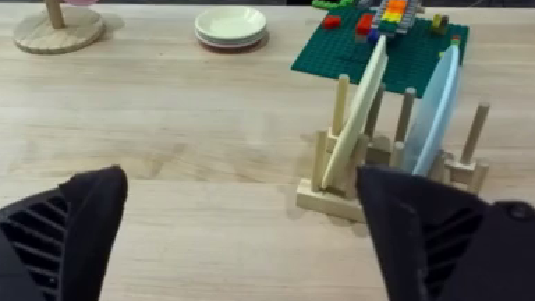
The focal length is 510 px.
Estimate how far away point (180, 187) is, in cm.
40.0
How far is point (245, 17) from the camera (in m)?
0.583
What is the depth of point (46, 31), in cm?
58.0
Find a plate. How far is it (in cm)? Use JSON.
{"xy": [230, 22], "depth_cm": 58.1}
